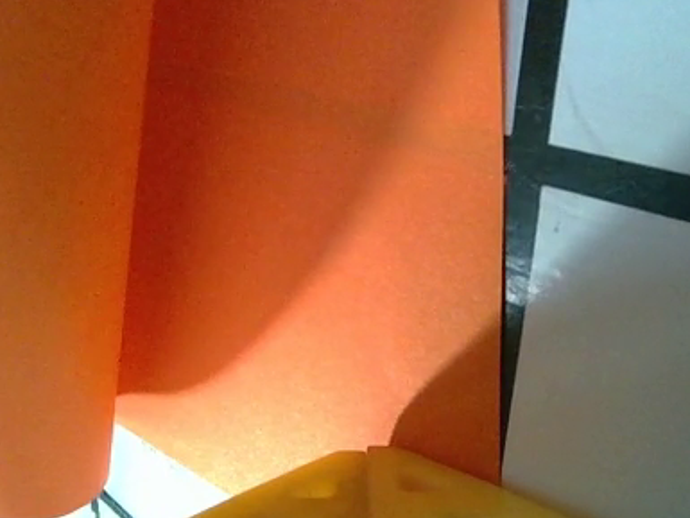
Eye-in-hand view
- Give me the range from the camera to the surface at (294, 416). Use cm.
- Roughly 10.4 centimeters
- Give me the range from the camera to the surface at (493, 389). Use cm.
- Roughly 7.8 centimeters
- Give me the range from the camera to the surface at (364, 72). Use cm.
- Roughly 7.8 centimeters
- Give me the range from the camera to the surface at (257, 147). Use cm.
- Roughly 9.4 centimeters
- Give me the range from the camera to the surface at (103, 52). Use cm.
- Roughly 8.1 centimeters
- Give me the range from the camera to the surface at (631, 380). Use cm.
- Roughly 6.7 centimeters
